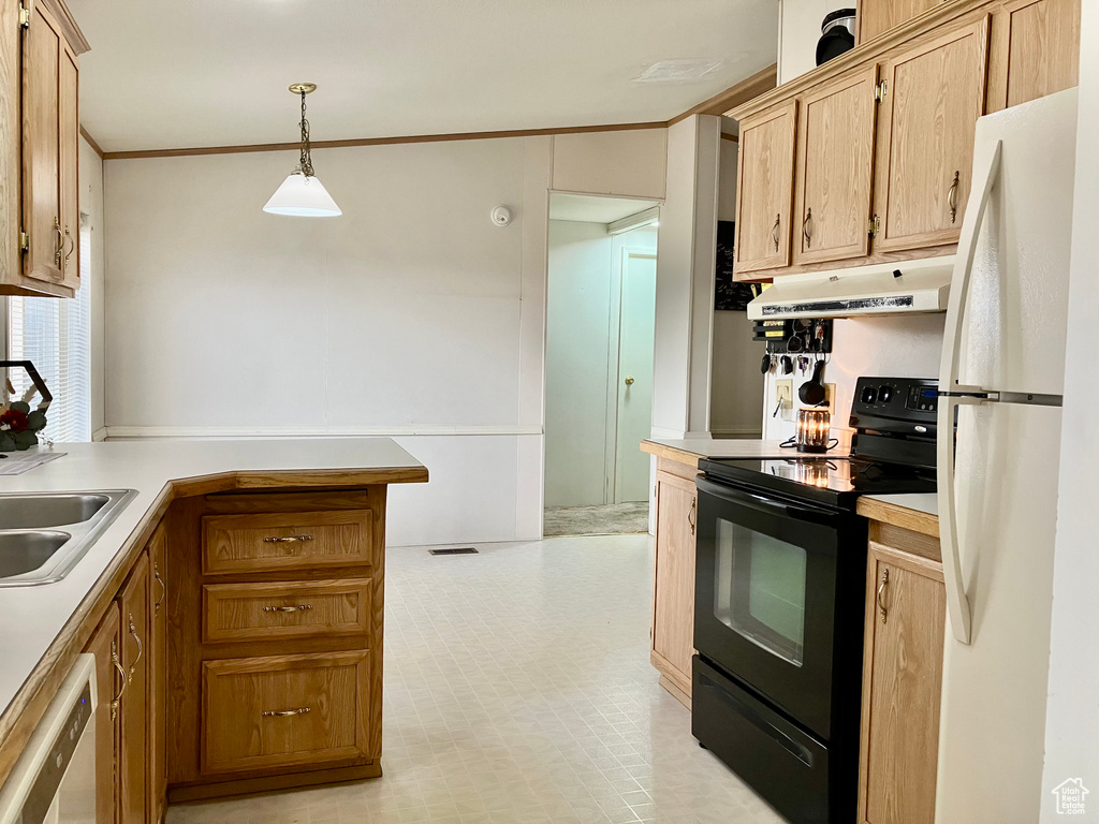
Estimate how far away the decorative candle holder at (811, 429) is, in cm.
312.9
